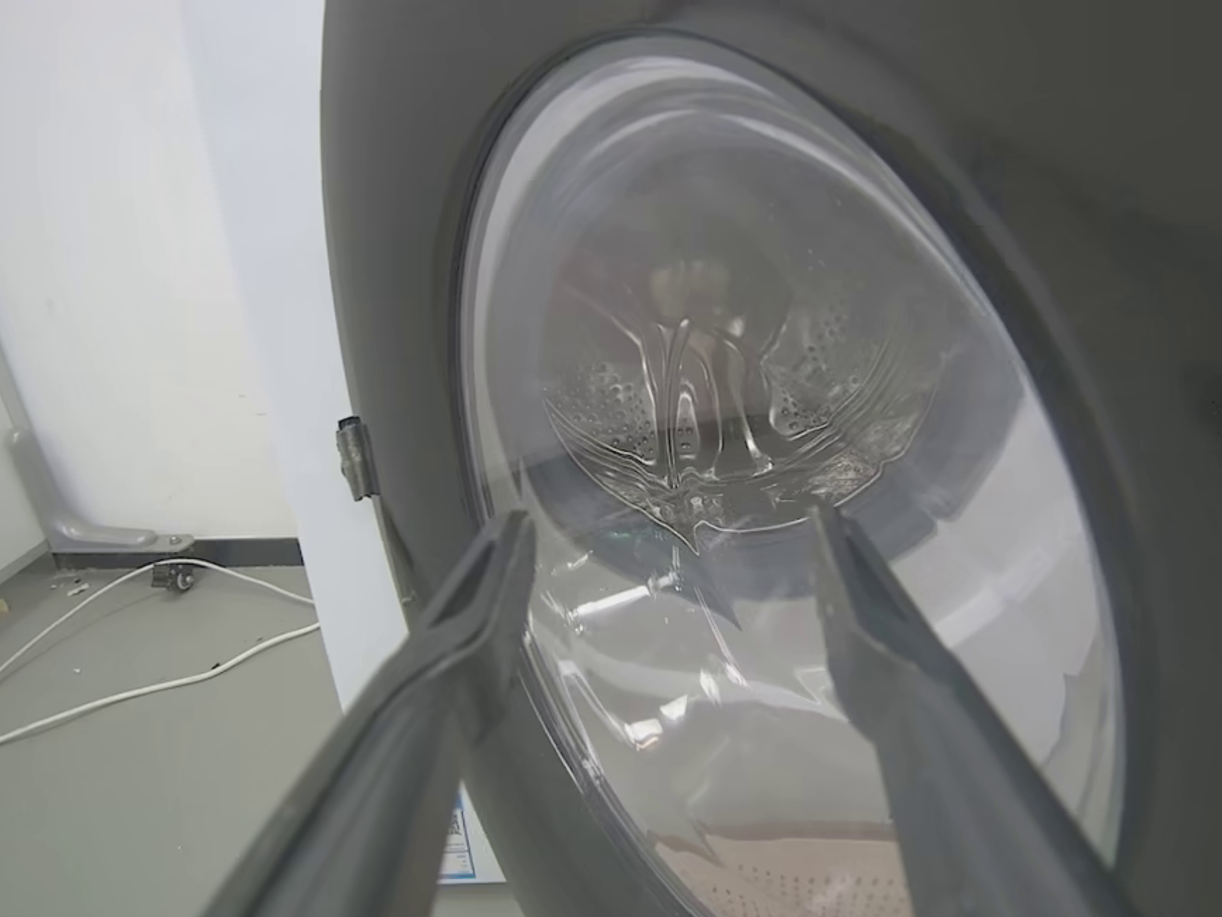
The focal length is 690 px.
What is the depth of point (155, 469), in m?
1.04
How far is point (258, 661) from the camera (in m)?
0.93
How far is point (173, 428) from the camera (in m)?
1.01
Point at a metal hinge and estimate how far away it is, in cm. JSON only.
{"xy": [355, 473], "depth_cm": 39.8}
